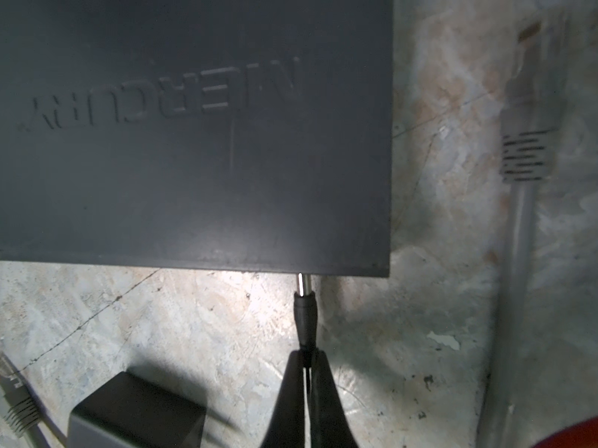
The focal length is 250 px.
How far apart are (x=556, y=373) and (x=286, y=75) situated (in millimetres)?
128

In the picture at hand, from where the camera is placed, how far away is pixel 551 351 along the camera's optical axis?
0.08 m

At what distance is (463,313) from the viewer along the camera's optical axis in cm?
8.9

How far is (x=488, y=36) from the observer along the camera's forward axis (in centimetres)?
7.7

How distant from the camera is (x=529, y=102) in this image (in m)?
0.07

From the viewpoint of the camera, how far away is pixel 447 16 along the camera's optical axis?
7.9cm

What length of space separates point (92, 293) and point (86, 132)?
0.08 metres

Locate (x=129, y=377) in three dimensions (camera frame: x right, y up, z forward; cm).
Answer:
(-8.3, -7.1, 12.8)

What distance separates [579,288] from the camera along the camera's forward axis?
0.261ft

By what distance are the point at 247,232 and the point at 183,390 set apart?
94mm

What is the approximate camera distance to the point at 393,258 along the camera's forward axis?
0.09m

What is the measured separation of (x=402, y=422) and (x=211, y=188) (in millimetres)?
110

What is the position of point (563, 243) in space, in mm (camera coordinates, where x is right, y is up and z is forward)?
(86, -6, 79)

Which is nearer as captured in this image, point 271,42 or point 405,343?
point 271,42

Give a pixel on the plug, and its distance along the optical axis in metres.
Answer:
[305,310], 0.092 metres

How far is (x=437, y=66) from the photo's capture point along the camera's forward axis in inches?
3.22

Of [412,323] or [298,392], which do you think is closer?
[298,392]
